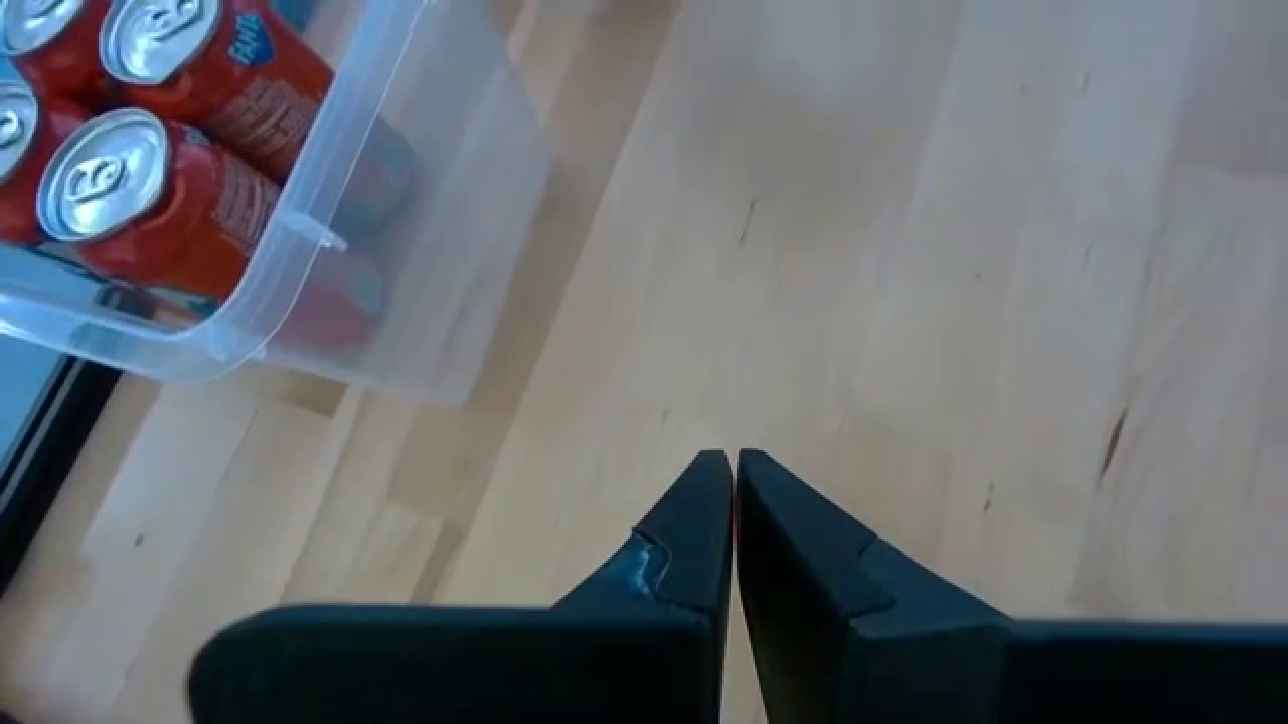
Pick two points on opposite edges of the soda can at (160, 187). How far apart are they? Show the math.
Physical size ≈ 6.3 cm
Edge pixels: (118, 276), (189, 127)
Apparent size = √((189 - 118)² + (276 - 127)²) = 165 px
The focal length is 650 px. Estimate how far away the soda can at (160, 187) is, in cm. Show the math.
Distance = focal length × physical size / apparent size = 650 × 6.3 / 165 = 24.8 cm
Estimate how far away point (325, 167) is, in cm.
19.3
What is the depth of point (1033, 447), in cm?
25.2
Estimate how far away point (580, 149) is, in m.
0.33
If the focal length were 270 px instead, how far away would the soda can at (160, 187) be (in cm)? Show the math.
Distance = focal length × physical size / apparent size = 270 × 6.3 / 165 = 10.3 cm
